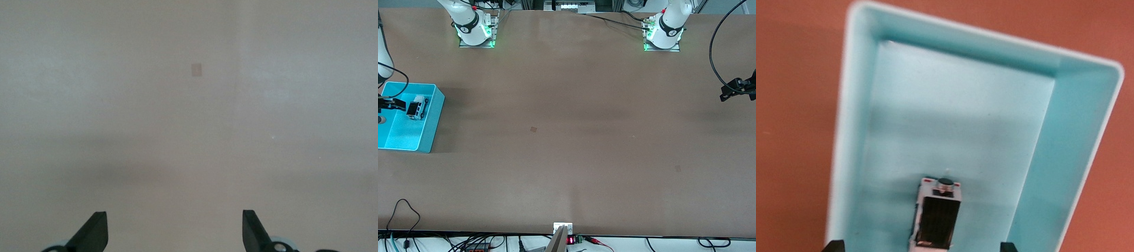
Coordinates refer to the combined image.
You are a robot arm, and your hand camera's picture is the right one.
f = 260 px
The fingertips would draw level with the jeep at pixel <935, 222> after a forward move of 14.3 centimeters.
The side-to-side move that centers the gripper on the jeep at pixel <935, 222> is 0.4 centimeters to the right.
